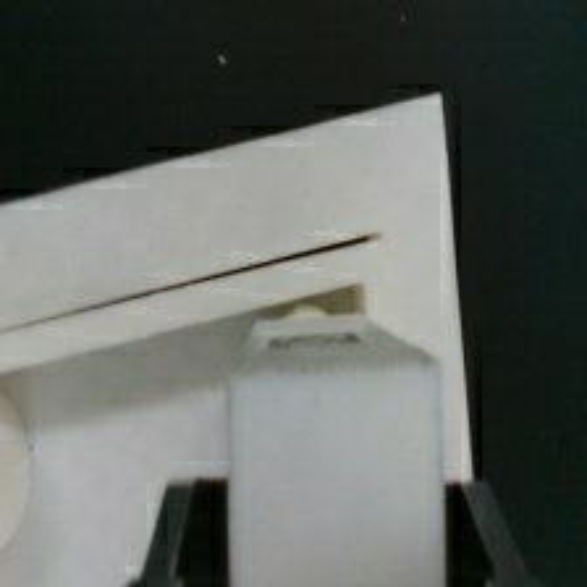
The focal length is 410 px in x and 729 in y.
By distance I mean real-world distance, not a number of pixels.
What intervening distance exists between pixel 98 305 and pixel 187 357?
0.03 metres

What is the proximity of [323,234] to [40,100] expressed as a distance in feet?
0.35

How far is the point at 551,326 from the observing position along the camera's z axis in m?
0.15

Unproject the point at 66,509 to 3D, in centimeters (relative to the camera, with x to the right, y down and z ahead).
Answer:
(-8.3, 4.5, 15.0)

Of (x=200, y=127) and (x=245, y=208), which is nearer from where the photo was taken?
(x=245, y=208)

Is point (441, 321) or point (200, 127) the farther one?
point (200, 127)

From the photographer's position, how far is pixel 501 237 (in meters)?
0.15

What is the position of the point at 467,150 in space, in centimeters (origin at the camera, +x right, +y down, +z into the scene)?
(6.0, -2.8, 14.8)

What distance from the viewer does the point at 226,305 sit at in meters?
0.12

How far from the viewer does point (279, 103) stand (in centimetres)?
14.8

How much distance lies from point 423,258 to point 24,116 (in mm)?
141

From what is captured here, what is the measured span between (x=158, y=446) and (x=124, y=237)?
0.05m

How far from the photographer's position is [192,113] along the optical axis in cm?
14.9

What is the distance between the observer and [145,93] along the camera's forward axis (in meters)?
0.15

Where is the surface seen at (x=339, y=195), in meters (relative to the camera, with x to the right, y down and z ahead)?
(0.012, -0.015, 0.120)

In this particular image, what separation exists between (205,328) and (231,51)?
5.7 centimetres

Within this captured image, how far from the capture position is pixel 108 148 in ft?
0.49

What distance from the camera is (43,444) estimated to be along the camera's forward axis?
149 millimetres

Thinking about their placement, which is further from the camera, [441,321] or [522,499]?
[522,499]

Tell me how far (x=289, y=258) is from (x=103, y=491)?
86 millimetres

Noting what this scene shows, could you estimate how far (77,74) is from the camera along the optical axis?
14.9cm
